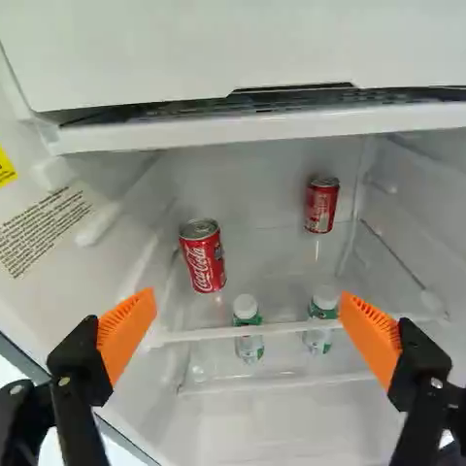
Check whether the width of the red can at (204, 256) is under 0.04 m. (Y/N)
N
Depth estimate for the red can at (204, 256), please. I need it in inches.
12.3 in from the camera.
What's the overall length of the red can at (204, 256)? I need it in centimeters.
close to 11.0 cm
